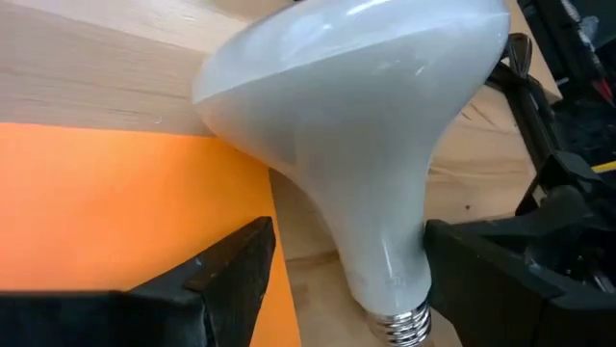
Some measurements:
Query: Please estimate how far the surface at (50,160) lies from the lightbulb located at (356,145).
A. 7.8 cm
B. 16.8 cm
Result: A.
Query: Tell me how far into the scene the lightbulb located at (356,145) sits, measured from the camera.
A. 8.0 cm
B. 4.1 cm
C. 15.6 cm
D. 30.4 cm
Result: A.
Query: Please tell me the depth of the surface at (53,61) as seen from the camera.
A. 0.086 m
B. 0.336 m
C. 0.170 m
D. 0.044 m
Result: A.
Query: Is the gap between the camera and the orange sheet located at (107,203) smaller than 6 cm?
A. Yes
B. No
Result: B.
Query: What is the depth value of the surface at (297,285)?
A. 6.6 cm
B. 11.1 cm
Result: B.
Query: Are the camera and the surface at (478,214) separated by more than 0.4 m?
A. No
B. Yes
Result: A.
